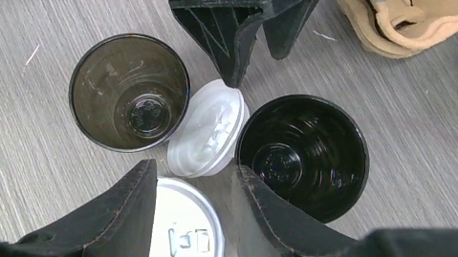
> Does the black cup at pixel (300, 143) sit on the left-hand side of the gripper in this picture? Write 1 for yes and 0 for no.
0
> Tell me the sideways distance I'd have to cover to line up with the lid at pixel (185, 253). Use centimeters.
0.6 cm to the left
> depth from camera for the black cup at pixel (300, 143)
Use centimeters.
31.5 cm
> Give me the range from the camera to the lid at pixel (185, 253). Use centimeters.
24.6 cm
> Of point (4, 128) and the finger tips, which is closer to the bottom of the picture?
the finger tips
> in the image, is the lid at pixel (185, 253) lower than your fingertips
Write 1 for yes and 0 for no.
1
